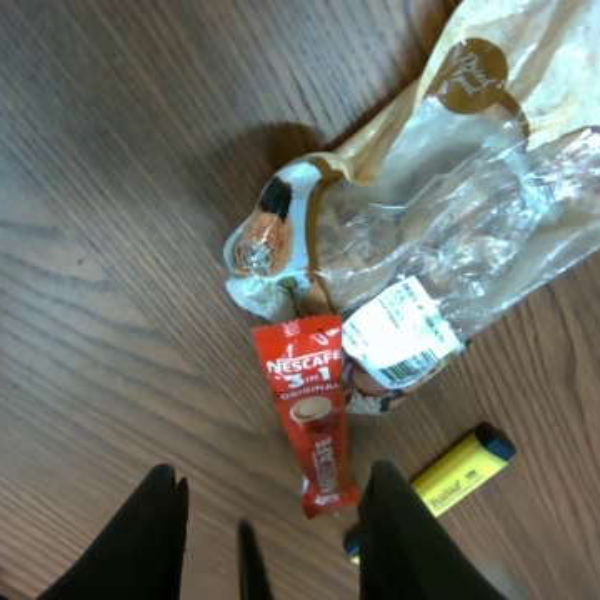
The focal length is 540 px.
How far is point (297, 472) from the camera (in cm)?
29.8
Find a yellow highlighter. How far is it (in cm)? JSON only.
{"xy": [485, 450], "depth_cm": 28.2}
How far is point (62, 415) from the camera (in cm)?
26.5
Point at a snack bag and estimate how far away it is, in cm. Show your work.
Position in the image: (585, 132)
Edge pixels: (443, 31), (567, 265)
Apparent size = √((567 − 443)² + (265 − 31)²) = 265 px
Real size ≈ 9.5 cm
Distance from the camera = focal length × real size / apparent size = 540 × 9.5 / 265 = 19.4 cm
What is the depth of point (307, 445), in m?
0.25
